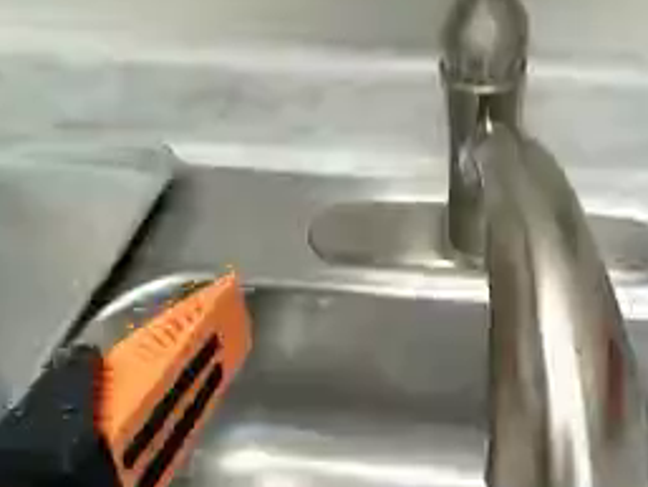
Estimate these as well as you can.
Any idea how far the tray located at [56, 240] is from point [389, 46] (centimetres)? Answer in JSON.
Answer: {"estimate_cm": 28.7}
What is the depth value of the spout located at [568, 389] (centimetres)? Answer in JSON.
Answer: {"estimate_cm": 16.2}
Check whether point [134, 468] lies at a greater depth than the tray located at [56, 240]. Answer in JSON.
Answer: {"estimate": false}
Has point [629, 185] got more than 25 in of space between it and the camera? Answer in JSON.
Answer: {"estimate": false}
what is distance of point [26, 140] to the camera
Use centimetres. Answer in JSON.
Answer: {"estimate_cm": 58.9}
